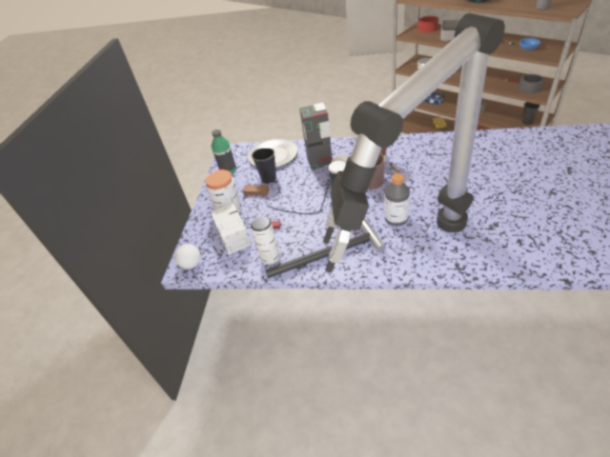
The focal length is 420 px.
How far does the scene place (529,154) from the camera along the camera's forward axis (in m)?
1.320

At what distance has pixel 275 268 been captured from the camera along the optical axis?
1.086 metres

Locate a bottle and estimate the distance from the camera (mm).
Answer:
[396,201], 1107 mm

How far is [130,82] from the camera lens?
1415 millimetres

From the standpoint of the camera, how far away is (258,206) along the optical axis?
130.9 centimetres

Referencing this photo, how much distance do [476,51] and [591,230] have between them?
610 mm

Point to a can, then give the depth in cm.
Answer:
[265,240], 106.3 cm

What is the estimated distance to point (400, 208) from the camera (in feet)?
3.693

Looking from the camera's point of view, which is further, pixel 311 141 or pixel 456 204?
pixel 311 141

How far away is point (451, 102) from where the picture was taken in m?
2.337

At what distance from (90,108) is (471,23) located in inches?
40.31

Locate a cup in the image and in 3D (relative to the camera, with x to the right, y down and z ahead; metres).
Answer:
(265, 166), at (-0.125, -0.197, 1.324)

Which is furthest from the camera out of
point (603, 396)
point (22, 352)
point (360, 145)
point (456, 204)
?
point (22, 352)

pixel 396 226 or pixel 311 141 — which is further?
pixel 311 141

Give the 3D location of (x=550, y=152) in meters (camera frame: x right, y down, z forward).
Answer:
(0.767, -0.237, 1.313)

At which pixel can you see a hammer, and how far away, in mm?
(324, 251), 1107 mm

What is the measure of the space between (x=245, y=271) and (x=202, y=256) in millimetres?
148

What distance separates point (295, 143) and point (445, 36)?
1.098 meters

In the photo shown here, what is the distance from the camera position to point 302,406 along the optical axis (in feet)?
5.309

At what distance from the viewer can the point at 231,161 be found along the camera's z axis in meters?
1.420

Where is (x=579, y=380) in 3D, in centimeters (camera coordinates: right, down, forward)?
(101.8, 56.3, 155.5)
